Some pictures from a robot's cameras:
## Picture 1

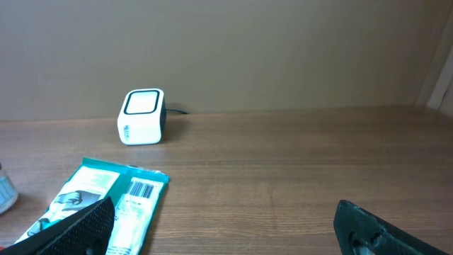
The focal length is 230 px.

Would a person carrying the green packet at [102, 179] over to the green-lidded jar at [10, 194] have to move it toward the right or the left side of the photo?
Left
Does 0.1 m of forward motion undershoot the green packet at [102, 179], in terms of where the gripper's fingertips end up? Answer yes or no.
Yes
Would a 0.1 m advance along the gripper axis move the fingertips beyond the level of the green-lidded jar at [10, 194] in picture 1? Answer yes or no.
No
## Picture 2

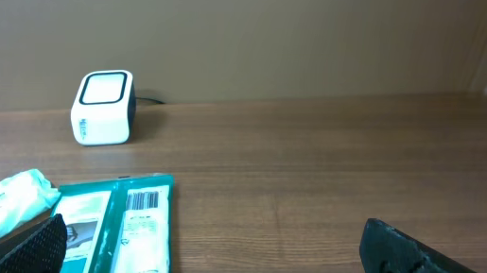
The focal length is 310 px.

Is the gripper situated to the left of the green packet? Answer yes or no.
No
